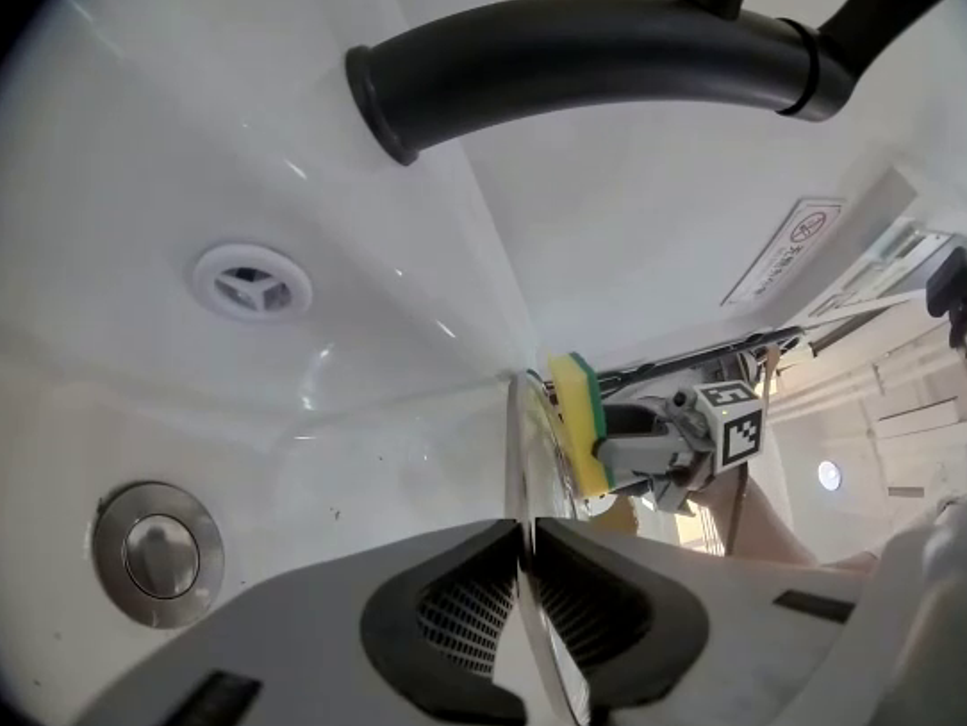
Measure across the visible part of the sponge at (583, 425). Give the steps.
Physical size ≈ 14.3 cm
Edge pixels: (569, 353), (598, 495)
Size in pixels = √((598 - 569)² + (495 - 353)²) = 145 px
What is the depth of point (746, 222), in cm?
23.6
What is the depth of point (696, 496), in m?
0.27
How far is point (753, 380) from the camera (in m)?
0.70
